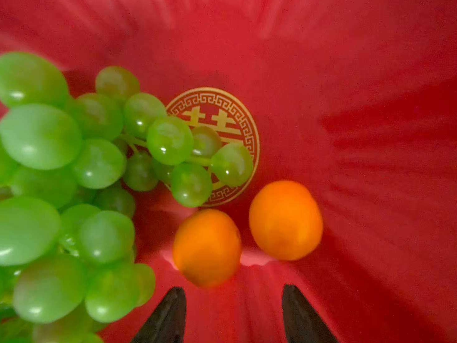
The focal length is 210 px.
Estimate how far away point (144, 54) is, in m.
0.11
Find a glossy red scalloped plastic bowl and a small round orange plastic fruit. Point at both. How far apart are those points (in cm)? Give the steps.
Glossy red scalloped plastic bowl: at (386, 87), depth ≈ 8.1 cm
Small round orange plastic fruit: at (286, 219), depth ≈ 8.3 cm
Difference across the image ≈ 6.1 cm
Depth difference = 8.3 - 8.1 = 0.2 cm
Distance = √(difference across the image² + depth difference²) = √(6.1² + 0.2²) = 6.1 cm
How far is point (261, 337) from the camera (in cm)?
9.9
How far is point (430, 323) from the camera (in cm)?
6.8
